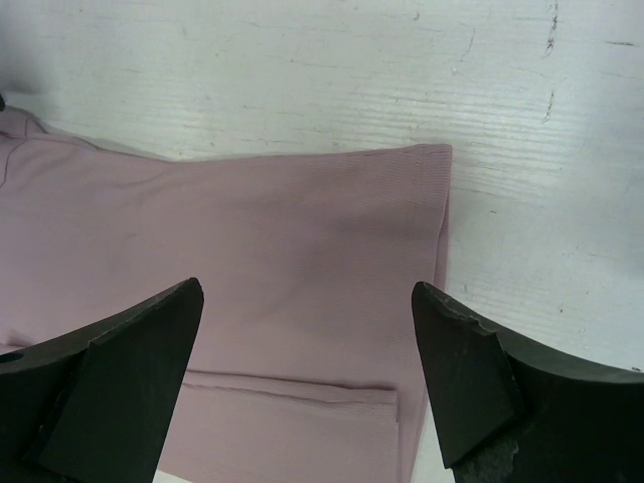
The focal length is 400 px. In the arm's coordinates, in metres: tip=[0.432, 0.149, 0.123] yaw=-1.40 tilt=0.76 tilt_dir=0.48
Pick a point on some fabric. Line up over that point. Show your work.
Fabric: at (307, 251)
Going straight down, the gripper lands at: (359, 246)
Error right in the picture ~ -0.034 m
Error up in the picture ~ -0.005 m
Picture right, in the arm's axes = (cos(yaw), sin(yaw)) = (cos(-1.40), sin(-1.40)) = (0.170, -0.985)
Picture up, in the arm's axes = (-sin(yaw), cos(yaw)) = (0.985, 0.170)
Move = error right * picture right + error up * picture up = -0.034 * (0.170, -0.985) + (-0.005) * (0.985, 0.170) = (-0.011, 0.033) m
Target = tip + move = (0.432, 0.149) + (-0.011, 0.033) = (0.421, 0.182) m
Length of the move = sqrt((-0.011)**2 + 0.033**2) = 0.035 m
Lined up before moving (within 0.02 m)? 0.035 >= 0.02, so no
